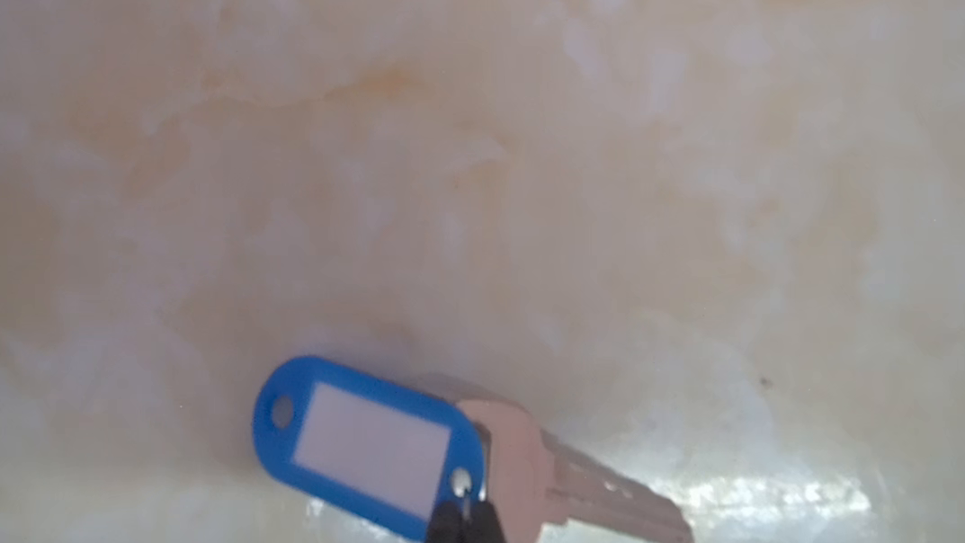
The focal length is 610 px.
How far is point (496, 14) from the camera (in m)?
0.116
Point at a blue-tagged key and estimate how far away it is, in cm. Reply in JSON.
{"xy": [359, 440], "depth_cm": 10.9}
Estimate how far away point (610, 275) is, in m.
0.118
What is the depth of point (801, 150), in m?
0.115
